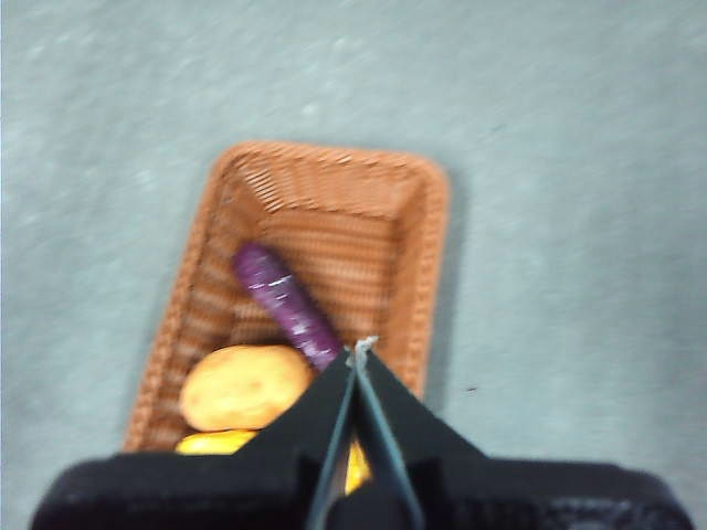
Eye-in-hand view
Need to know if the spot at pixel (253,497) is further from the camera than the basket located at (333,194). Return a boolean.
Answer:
False
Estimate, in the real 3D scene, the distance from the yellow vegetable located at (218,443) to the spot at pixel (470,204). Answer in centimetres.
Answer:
Just about 28.9 centimetres.
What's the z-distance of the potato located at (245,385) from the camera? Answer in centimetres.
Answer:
Its depth is about 34.4 centimetres.
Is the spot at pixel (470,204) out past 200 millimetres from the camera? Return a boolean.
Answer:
True
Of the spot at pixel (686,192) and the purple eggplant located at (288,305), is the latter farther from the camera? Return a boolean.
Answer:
False
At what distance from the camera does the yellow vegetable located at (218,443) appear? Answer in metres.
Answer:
Close to 0.353 metres.
